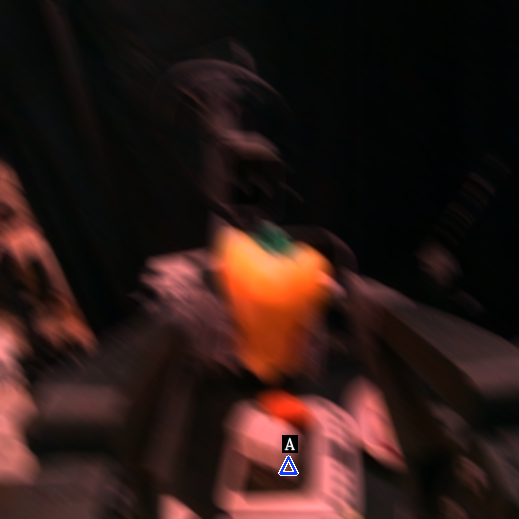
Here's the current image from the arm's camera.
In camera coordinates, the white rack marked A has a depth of 45 cm.
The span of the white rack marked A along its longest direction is 10 cm.
